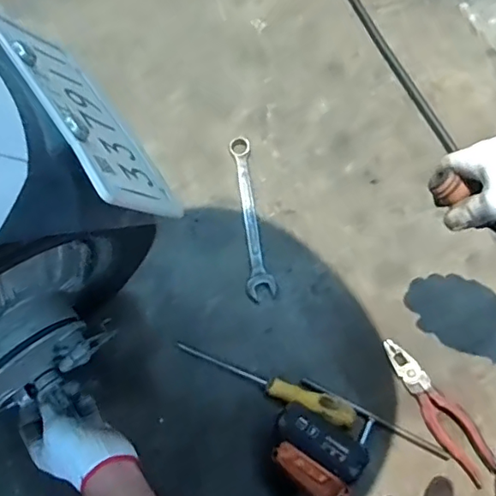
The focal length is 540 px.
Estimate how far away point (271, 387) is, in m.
0.669
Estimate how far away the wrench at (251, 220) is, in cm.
78.8
